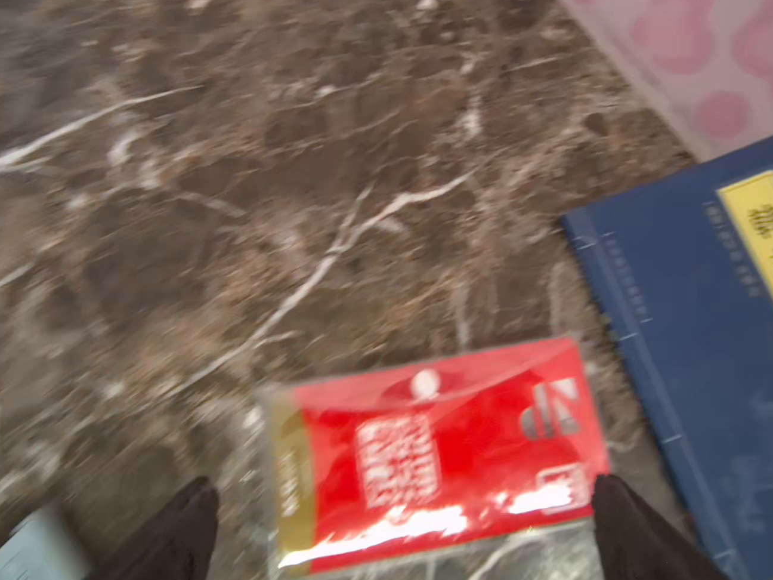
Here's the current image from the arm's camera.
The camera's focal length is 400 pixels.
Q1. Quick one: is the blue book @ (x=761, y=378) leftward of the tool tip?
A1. no

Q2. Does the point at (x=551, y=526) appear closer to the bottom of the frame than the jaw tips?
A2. Yes.

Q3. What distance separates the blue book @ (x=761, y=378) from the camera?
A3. The blue book @ (x=761, y=378) lies at roughly 0.206 m from the camera.

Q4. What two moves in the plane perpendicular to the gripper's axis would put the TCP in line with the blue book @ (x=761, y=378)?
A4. The sideways and vertical offset from the gripper's axis to the blue book @ (x=761, y=378) is 0.188 m right and 0.064 m down.

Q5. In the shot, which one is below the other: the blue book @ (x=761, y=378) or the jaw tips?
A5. In the shot, the jaw tips are below the blue book @ (x=761, y=378).

